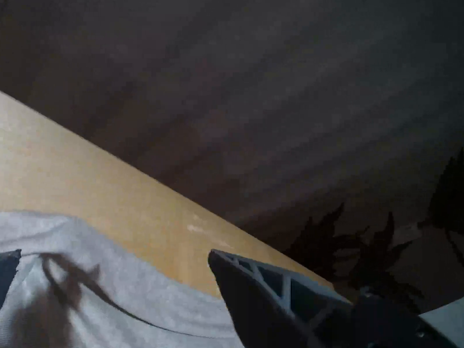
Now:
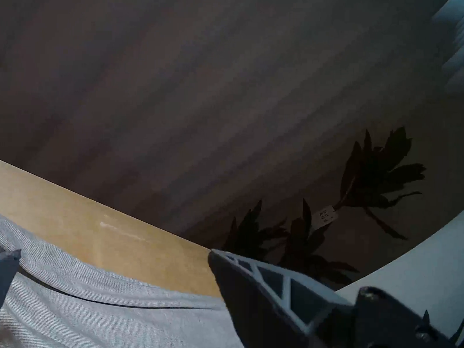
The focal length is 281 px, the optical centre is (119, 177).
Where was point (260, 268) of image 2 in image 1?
on the gripper
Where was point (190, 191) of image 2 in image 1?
[268, 182]
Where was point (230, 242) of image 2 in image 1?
[302, 244]
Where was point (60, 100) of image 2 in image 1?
[142, 65]
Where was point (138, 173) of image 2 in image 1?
[213, 155]
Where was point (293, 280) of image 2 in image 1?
on the gripper
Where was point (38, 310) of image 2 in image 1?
out of view
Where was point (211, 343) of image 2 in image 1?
out of view
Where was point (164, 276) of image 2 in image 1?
hidden
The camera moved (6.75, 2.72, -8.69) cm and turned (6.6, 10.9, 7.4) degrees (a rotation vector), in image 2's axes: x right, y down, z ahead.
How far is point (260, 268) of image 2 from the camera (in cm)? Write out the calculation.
Match in image 1: it moves with the camera, so can't triangulate
Depth by eye: about 9.0 cm
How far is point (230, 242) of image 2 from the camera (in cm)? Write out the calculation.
Match in image 1: (302, 244)
Lens distortion: too large to triangulate
Depth by eye: about 148.0 cm
